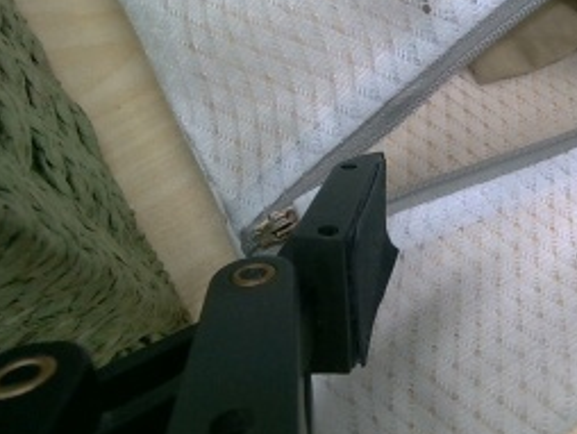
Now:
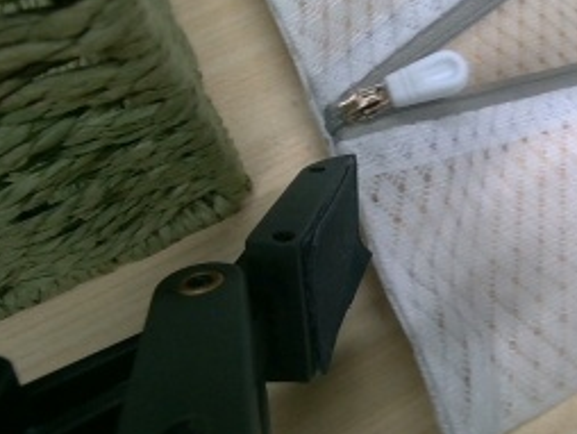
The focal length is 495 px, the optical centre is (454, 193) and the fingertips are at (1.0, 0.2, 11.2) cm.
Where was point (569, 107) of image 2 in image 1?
[483, 202]
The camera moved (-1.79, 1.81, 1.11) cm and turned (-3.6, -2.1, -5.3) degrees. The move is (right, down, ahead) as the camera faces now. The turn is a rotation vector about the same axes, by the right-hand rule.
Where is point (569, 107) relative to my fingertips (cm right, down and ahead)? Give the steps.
Match in image 1: (483, 202)
Lens distortion: small
Corrected for the turn = (483, 202) rotated by (3.6, 2.1, 5.3) degrees = (502, 174)
Parallax in x = 502 - 569 = -67 px
Pixels from centre = 502 - 454 = 48 px
Depth = (focal length * move right - pixels from centre * move ahead) / parallax = (495 * (-1.79) - 48 * 1.11) / (-67) = (-886.05 - 53.28) / (-67) = -939.33 / (-67) = 14.0 cm
Right of the camera = (x - centre x) * depth / focal length = (569 - 454) * 14.0 / 495 = 3.3 cm
Down from the camera = (y - centre y) * depth / focal length = (107 - 193) * 14.0 / 495 = -2.4 cm
From the fingertips = (right, down, depth) - fingertips = (3.3, -2.4, 14.0) - (1.0, 0.2, 11.2) = (2.3, -2.6, 2.8) cm
Would the fingertips close on that exact spot? no
